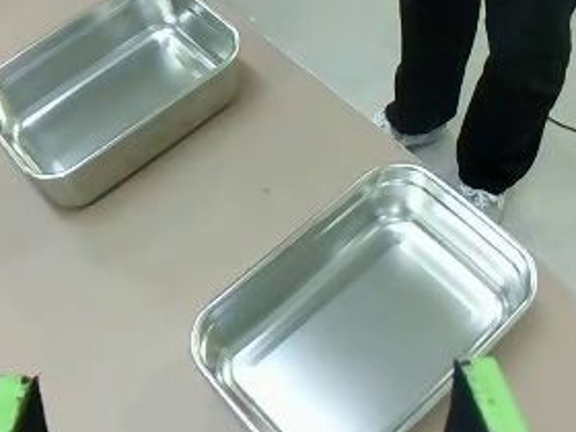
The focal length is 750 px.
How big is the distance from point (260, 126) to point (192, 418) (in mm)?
222

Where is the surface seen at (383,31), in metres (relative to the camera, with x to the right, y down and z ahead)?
(0.250, -0.468, 1.848)

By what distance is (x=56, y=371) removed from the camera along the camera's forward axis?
1.506 ft

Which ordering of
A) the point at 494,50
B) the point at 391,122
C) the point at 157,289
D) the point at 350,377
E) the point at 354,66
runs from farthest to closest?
1. the point at 354,66
2. the point at 391,122
3. the point at 494,50
4. the point at 157,289
5. the point at 350,377

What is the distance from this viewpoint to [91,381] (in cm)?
45.5

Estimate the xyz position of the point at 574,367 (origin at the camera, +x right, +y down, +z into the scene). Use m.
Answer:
(0.182, 0.096, 0.440)

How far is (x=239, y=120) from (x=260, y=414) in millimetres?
226

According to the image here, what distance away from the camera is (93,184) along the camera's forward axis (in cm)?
50.2

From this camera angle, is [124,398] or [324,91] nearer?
[124,398]

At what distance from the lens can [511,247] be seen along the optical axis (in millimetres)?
419

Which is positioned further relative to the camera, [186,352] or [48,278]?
[48,278]

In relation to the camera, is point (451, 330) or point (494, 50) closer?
point (451, 330)

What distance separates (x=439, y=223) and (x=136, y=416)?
22.4cm

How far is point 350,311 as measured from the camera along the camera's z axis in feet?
1.53

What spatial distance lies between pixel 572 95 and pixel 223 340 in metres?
1.45

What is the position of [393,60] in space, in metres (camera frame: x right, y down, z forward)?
(0.266, -0.381, 1.795)

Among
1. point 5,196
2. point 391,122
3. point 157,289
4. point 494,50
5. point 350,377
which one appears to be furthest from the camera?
point 391,122

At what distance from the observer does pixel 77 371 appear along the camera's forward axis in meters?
0.46

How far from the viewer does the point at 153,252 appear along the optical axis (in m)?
0.50

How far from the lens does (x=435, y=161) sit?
1611 millimetres

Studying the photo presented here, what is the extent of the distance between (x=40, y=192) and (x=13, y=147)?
0.04 metres

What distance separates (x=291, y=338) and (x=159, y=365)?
3.34 inches

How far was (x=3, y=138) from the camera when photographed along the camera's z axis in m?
0.50
